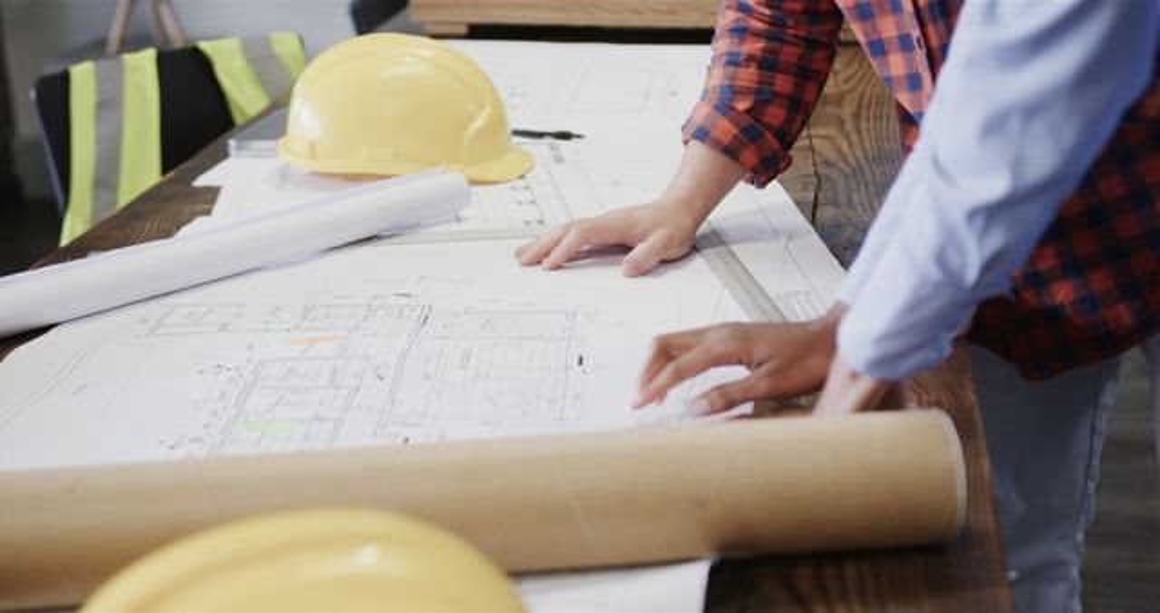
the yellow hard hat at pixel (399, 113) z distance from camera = 225 cm
